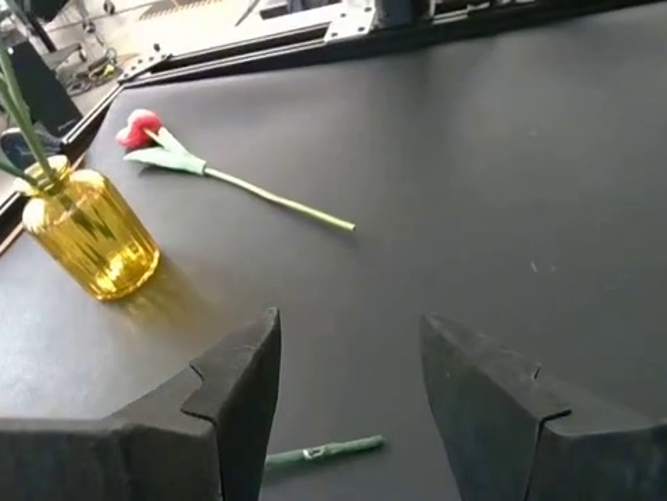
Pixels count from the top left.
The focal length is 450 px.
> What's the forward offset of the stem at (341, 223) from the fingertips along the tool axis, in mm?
197
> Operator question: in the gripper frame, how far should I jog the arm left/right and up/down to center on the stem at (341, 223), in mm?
7 right; 29 down
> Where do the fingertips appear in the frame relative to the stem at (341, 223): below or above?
below
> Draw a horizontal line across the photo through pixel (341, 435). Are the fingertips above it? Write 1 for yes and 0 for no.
1
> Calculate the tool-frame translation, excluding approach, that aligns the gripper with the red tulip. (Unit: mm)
199 left; 10 up
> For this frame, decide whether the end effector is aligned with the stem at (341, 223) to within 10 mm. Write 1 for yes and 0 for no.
0
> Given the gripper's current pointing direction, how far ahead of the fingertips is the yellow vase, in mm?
180
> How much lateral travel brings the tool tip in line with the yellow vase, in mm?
160 left
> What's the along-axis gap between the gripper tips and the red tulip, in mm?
382
